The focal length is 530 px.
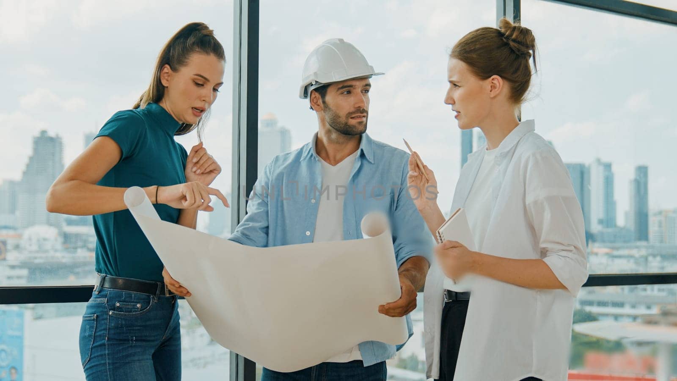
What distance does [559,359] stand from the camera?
121cm

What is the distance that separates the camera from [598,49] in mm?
2688

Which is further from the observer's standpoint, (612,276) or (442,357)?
(612,276)

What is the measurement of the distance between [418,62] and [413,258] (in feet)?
3.79

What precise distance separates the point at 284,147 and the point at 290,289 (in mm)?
1020

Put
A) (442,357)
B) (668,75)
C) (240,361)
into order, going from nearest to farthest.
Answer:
(442,357) < (240,361) < (668,75)

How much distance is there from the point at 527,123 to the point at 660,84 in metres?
2.03

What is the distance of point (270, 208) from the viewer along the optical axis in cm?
161

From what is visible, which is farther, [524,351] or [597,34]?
[597,34]

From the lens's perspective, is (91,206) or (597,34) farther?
(597,34)

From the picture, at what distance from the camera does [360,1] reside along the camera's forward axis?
7.30 ft

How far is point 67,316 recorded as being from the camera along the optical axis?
1.73m

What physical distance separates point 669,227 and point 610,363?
0.83 meters

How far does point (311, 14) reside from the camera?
2.14 m

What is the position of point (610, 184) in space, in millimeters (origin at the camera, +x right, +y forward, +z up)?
(1392, 2713, 31)

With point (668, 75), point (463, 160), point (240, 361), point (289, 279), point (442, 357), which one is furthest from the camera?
point (668, 75)

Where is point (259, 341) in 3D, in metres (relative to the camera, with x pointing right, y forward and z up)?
(-0.19, 1.26, -0.36)

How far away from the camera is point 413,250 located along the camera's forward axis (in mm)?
1479

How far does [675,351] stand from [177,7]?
3.04 metres

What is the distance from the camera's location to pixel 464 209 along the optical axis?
134cm

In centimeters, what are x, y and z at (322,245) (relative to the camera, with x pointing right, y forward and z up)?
(-3, 109, -11)

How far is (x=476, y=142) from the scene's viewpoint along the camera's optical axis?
7.97ft

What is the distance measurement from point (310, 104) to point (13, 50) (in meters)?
0.98
